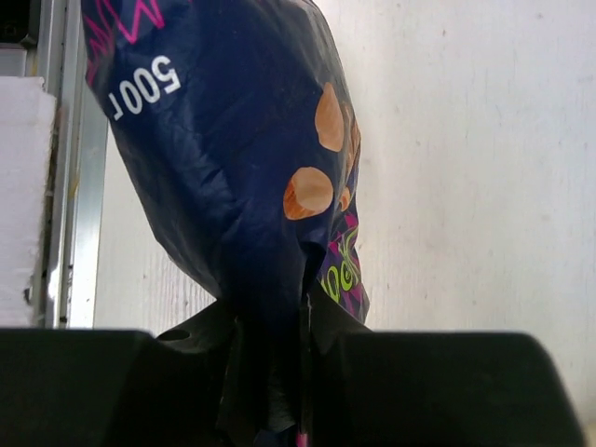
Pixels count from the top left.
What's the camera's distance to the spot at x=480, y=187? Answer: 11.4 inches
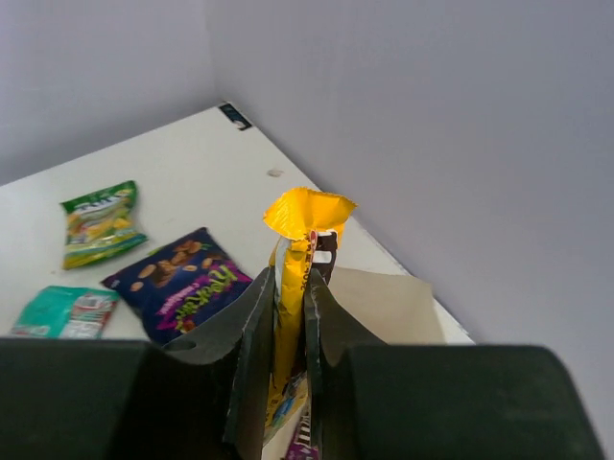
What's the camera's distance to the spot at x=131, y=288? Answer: 22.0 inches
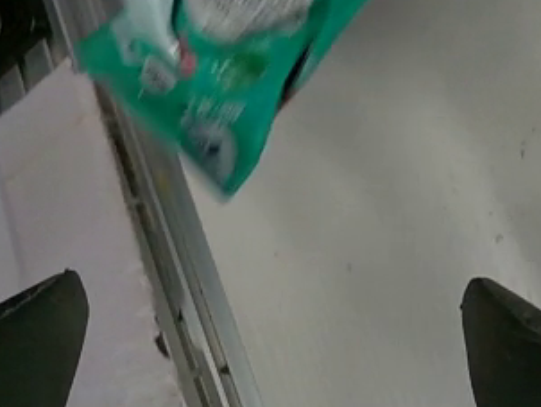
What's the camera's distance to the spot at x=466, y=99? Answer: 10.3 inches
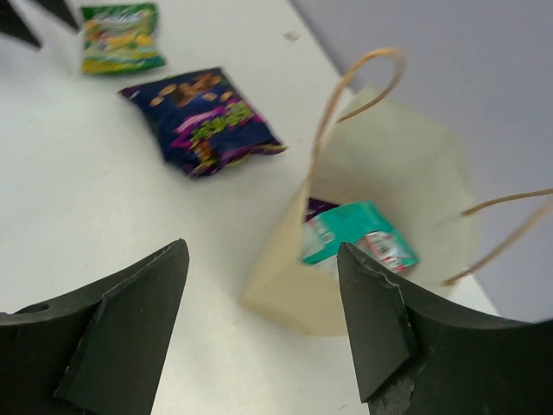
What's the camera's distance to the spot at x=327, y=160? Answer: 18.1 inches
